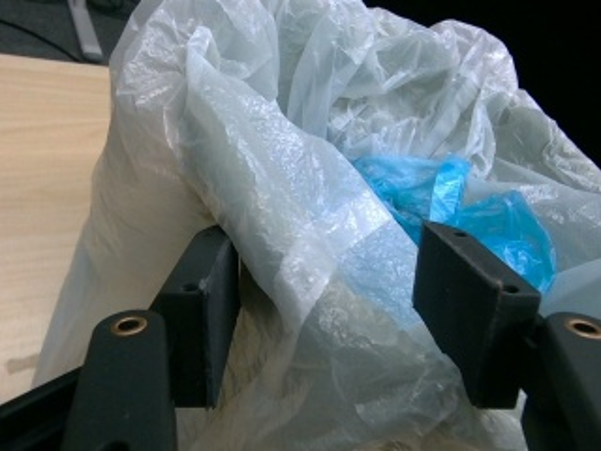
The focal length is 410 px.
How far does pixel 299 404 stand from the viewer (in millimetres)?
87

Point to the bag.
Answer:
(299, 188)

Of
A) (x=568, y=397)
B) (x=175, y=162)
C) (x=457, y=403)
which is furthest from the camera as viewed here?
(x=175, y=162)

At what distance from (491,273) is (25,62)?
469mm

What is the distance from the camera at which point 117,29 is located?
1.829 metres

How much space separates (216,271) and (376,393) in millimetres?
41

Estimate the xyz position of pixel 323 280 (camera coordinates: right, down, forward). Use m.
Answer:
(0.005, 0.012, 0.086)

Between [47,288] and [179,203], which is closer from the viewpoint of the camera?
[179,203]

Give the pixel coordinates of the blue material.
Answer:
(459, 202)

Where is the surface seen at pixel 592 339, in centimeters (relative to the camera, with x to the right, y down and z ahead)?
(4.6, 1.8, 6.4)

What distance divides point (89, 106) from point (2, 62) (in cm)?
8.7

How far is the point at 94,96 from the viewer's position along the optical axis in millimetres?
401

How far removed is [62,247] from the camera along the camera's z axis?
28.5 centimetres

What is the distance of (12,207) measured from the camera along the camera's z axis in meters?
0.287

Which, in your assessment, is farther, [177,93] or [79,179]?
[79,179]

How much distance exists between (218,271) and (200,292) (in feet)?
0.037

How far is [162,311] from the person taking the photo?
0.229ft

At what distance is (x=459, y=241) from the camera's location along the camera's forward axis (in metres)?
0.087

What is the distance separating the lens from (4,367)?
0.228 metres
